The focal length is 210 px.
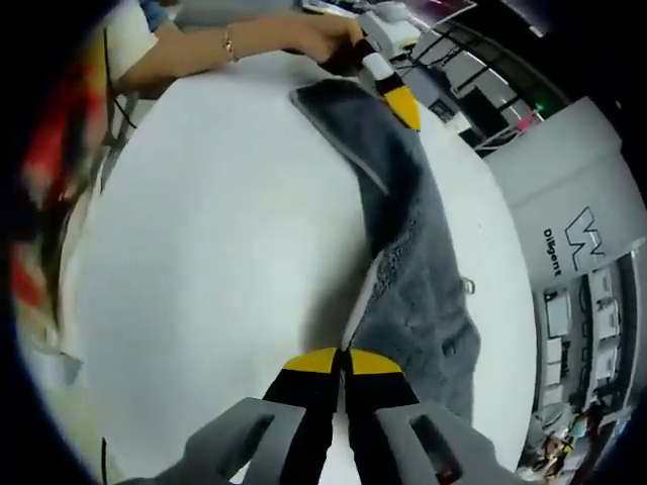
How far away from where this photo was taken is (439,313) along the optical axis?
21.6 centimetres

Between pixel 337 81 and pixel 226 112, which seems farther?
pixel 337 81

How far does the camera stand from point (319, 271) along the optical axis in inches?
6.63

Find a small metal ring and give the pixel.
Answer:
[467, 286]

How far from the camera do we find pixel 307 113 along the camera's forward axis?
0.733 ft

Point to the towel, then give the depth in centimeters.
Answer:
(414,263), 21.6 centimeters

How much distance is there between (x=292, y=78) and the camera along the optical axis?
0.249 m

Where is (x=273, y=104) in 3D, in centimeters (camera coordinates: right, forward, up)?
(-7.4, 20.7, 17.9)

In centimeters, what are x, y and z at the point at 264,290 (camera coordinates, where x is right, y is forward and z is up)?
(-4.9, 14.1, -2.7)

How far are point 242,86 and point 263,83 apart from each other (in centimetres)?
3.4

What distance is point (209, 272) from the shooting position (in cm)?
12.6

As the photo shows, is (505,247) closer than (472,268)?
No

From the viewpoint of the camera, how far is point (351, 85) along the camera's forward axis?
1.016ft

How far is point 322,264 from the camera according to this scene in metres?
0.172

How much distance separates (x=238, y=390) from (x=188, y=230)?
0.115 m

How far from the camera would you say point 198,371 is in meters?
0.100

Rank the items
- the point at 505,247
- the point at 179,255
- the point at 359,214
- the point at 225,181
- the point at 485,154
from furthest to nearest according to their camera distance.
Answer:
the point at 485,154 > the point at 505,247 > the point at 359,214 > the point at 225,181 > the point at 179,255

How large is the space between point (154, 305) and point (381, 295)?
179mm

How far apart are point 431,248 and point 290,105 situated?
0.829 feet
